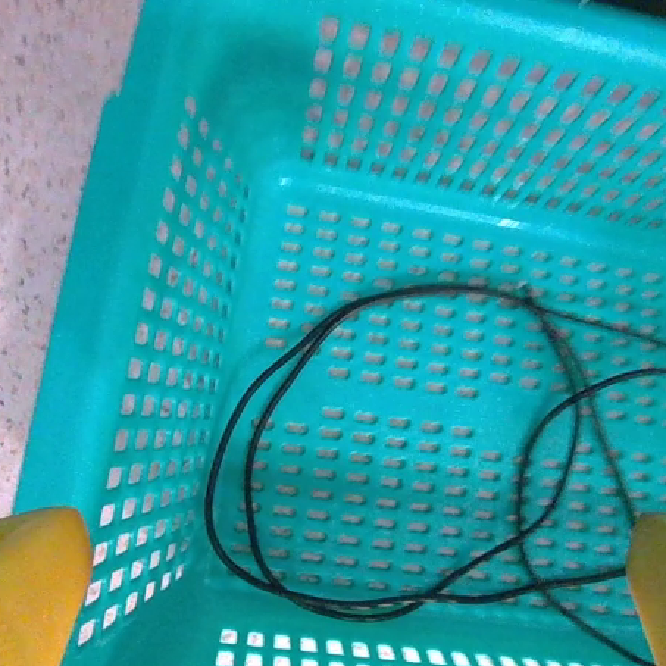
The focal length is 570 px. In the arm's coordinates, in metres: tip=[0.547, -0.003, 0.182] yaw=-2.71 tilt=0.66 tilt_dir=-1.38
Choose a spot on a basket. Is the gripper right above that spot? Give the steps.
Basket: pixel (172, 347)
Spot straight below the gripper: (292, 469)
Gap right in the picture ≈ -0.046 m
Gap up in the picture ≈ 0.044 m
Picture right, in the arm's axes = (cos(yaw), sin(yaw)) = (cos(-2.71), sin(-2.71)) = (-0.908, -0.418)
Picture up, in the arm's axes = (-sin(yaw), cos(yaw)) = (0.418, -0.908)
Move = gap right · picture right + gap up · picture up = -0.046 · (-0.908, -0.418) + 0.044 · (0.418, -0.908) = (0.060, -0.021) m
Goal = tip + move = (0.547, -0.003) + (0.060, -0.021) = (0.607, -0.024) m
Distance to move = √(0.060² + (-0.021)²) = 0.064 m
Lined up (within 0.02 m)? 0.064 ≥ 0.02, so no
